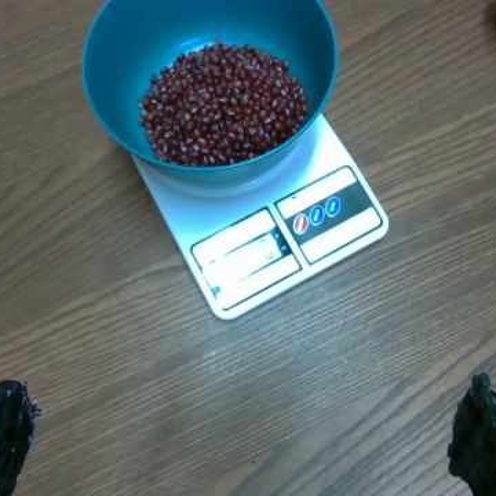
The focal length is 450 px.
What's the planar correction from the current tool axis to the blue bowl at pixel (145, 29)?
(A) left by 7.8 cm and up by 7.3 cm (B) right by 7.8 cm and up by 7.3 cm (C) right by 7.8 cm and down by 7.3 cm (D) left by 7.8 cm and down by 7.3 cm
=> A
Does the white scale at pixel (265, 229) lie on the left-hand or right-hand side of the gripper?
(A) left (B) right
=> B
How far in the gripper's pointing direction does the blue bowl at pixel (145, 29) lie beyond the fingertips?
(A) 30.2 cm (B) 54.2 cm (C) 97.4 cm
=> A
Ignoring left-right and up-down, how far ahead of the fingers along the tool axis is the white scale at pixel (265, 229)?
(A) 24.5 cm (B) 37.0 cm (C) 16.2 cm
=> A
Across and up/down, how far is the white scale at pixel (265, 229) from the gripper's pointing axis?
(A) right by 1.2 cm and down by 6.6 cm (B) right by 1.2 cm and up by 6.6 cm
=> A
